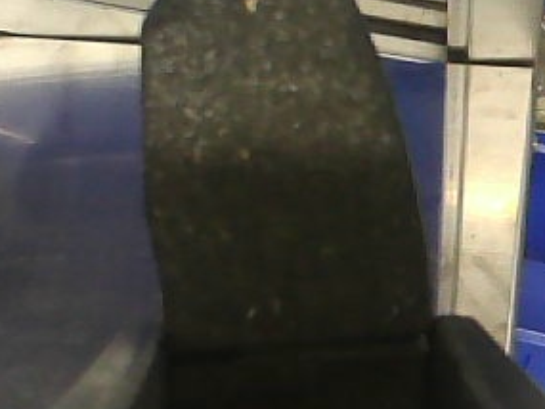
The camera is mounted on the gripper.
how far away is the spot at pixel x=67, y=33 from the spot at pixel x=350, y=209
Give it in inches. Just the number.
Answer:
25.2
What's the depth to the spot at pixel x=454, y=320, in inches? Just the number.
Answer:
4.6
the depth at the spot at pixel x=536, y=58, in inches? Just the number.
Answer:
25.0
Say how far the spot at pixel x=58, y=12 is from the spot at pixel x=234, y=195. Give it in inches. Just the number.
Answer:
25.0
